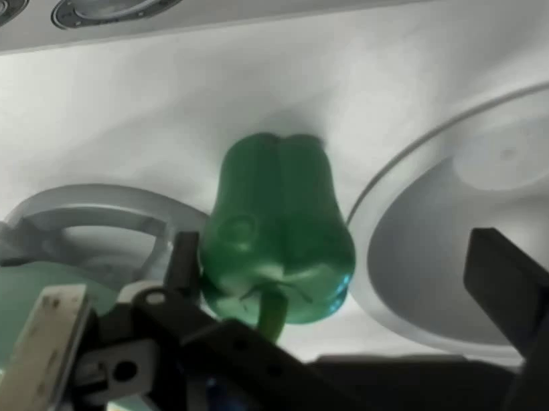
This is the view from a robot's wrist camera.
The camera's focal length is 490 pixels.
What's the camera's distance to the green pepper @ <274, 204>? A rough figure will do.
14 cm

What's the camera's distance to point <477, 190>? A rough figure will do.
20 cm

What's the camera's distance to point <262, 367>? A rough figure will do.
9 cm

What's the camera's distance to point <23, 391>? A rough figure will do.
8 cm

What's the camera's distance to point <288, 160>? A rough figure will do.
16 cm

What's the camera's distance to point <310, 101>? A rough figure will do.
16 cm

